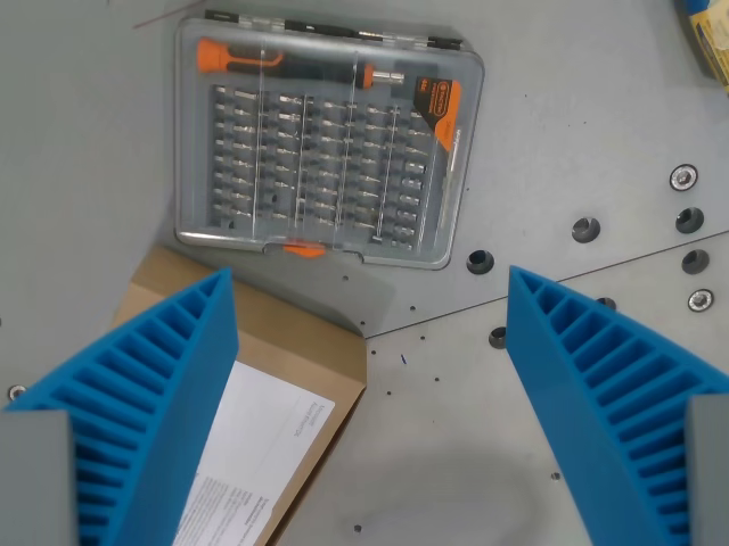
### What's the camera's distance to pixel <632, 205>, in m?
0.443m

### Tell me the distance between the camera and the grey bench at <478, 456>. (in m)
0.526m

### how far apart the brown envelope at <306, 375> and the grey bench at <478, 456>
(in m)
0.179m

